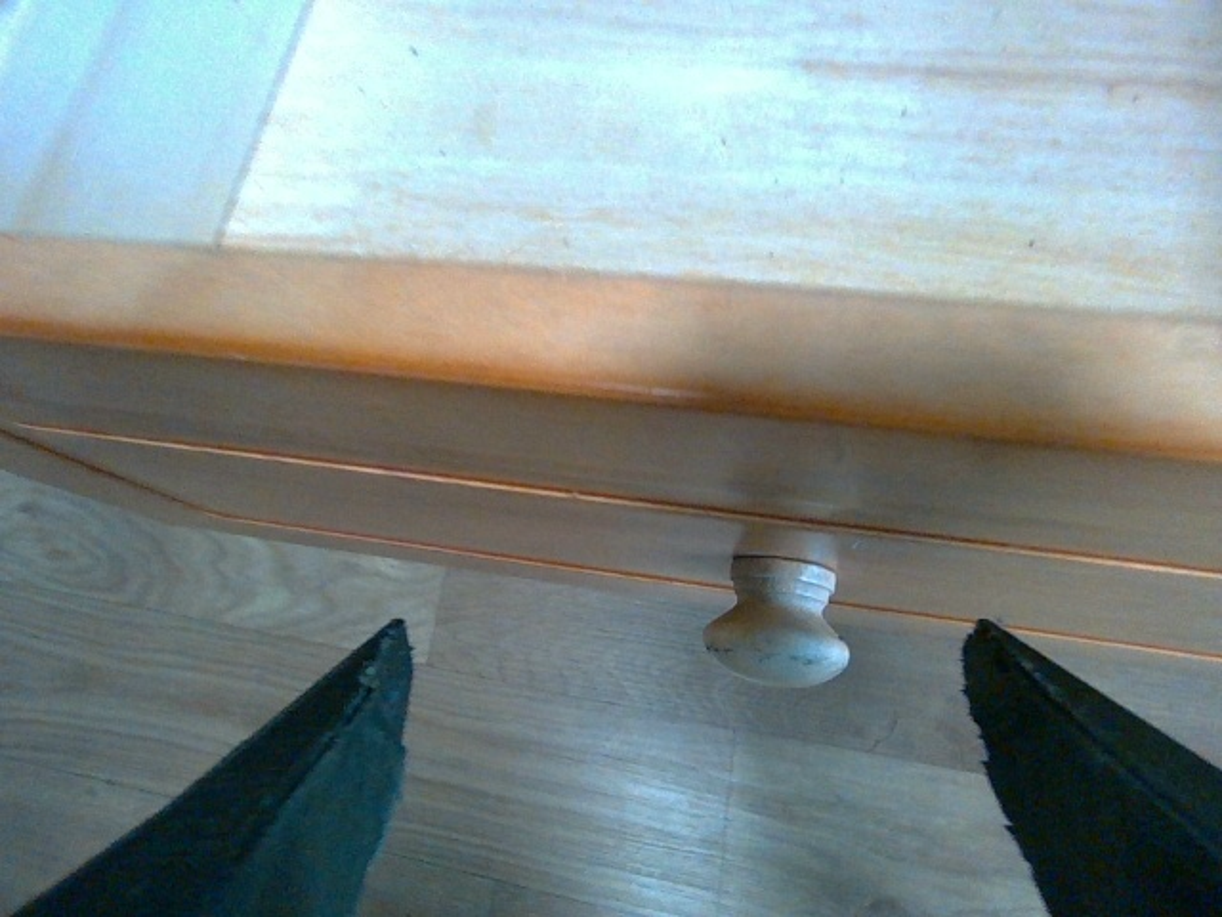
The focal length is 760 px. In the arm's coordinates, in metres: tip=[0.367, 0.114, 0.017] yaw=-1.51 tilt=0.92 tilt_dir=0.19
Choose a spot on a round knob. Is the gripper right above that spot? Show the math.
Round knob: pixel (778, 619)
Where the gripper would land: (726, 742)
Error right in the image ≈ 0.015 m
Error up in the image ≈ 0.006 m
Image right, in the arm's axes = (cos(yaw), sin(yaw)) = (cos(-1.51), sin(-1.51)) = (0.061, -0.998)
Image up, in the arm's axes = (-sin(yaw), cos(yaw)) = (0.998, 0.061)
Move = error right · image right + error up · image up = 0.015 · (0.061, -0.998) + 0.006 · (0.998, 0.061) = (0.007, -0.015) m
Goal = tip + move = (0.367, 0.114) + (0.007, -0.015) = (0.374, 0.099) m
Distance to move = √(0.007² + (-0.015)²) = 0.017 m
Lined up (within 0.02 m)? 0.017 < 0.02, so yes
